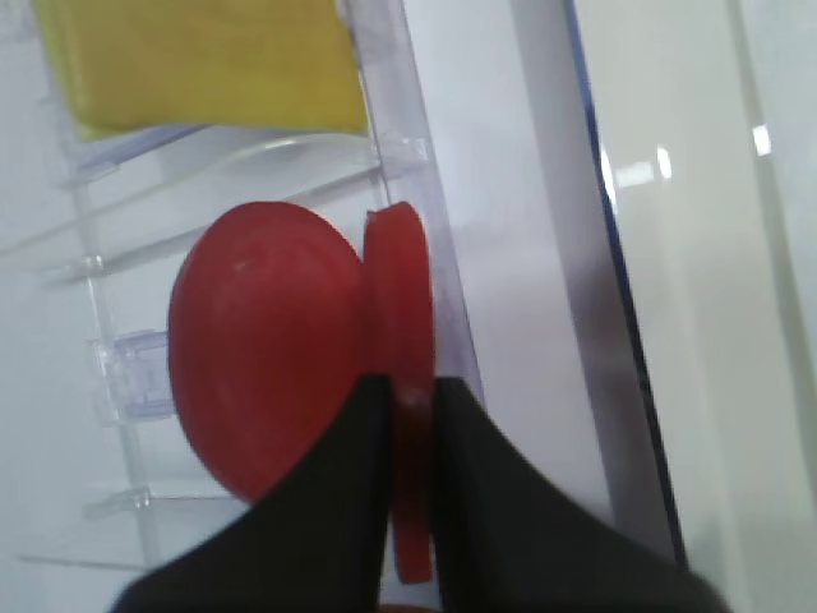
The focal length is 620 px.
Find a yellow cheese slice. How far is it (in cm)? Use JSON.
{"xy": [206, 58], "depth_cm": 15.9}
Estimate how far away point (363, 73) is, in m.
0.197
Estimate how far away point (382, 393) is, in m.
0.107
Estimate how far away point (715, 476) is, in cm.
15.9
